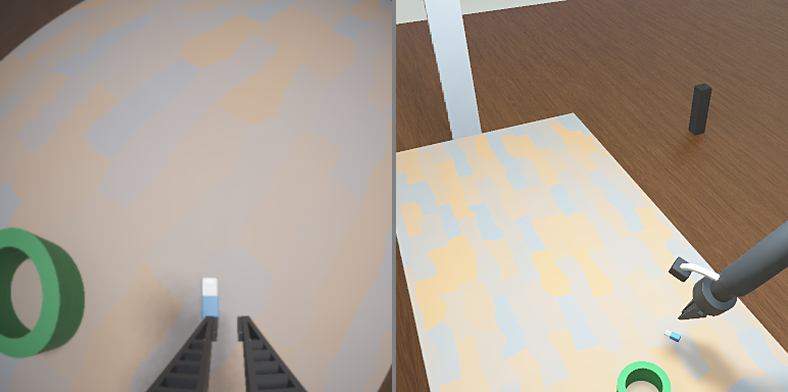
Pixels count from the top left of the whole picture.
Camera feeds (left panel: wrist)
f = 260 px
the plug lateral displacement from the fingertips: Left by 15 mm.
